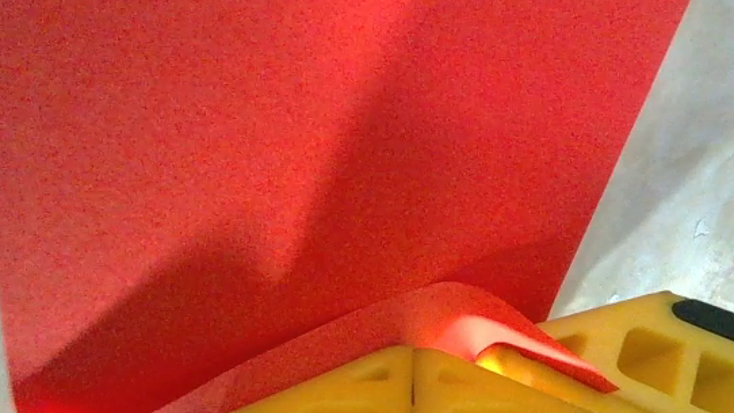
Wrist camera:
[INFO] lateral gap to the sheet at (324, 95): Left by 10 millimetres
